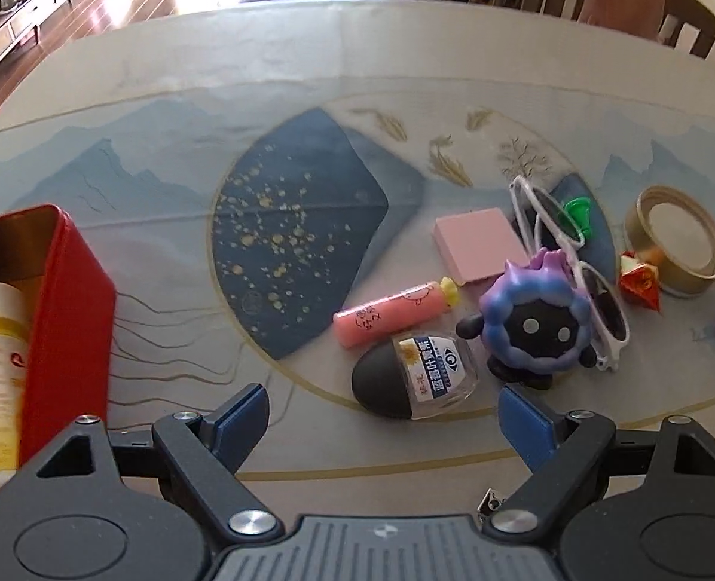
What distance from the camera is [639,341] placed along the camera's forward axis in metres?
0.21

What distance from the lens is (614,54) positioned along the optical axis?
1.325 ft

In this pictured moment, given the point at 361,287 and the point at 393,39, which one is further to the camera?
the point at 393,39

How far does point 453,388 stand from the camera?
0.602ft

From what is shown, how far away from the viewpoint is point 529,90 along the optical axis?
33.9cm

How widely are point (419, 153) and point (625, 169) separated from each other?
6.41 inches

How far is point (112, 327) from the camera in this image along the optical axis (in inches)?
8.23

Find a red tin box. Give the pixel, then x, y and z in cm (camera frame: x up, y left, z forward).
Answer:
(73, 316), at (-1.2, 12.6, 17.0)

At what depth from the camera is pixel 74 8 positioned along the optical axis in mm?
2400

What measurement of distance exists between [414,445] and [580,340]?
3.30 inches

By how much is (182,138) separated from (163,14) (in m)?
2.65

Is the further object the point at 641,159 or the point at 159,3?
the point at 159,3

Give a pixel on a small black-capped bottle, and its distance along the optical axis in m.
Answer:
[416,376], 0.185 m

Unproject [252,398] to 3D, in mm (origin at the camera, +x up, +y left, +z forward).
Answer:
(-33, 32, 133)

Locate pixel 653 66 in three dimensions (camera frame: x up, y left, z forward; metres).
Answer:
(0.270, -0.351, 0.402)

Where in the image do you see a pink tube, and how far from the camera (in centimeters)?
(393, 313), 20.3 centimeters

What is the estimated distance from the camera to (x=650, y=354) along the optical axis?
207 millimetres

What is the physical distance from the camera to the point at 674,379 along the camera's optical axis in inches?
7.82

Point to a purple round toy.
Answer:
(533, 328)

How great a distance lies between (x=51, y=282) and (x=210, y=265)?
0.09 m

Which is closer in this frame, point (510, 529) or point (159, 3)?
point (510, 529)

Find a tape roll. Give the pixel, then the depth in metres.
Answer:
[680,244], 0.226 metres
